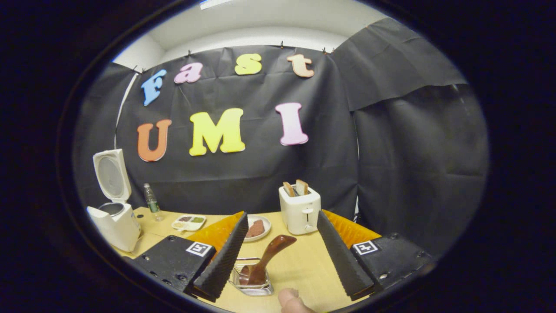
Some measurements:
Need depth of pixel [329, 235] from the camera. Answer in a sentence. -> The distance between the lens and pixel [329, 235] is 10.3 cm.
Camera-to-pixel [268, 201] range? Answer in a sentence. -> Pixel [268, 201] appears at a camera distance of 79.7 cm.
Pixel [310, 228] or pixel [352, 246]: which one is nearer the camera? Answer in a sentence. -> Checking pixel [310, 228] against pixel [352, 246], the one with less depth is pixel [352, 246].
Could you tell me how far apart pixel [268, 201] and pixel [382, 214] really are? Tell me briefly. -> Straight-line distance, pixel [268, 201] to pixel [382, 214]: 72.2 cm.
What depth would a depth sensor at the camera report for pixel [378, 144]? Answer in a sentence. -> The distance from the camera to pixel [378, 144] is 65.6 cm.
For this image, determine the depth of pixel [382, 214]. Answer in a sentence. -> Pixel [382, 214] has a depth from the camera of 60.4 cm.
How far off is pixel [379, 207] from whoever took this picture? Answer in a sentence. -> The camera is separated from pixel [379, 207] by 64.2 cm.
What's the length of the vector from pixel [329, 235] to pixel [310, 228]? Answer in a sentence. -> Taking depth into account, pixel [329, 235] and pixel [310, 228] are 38.1 cm apart.
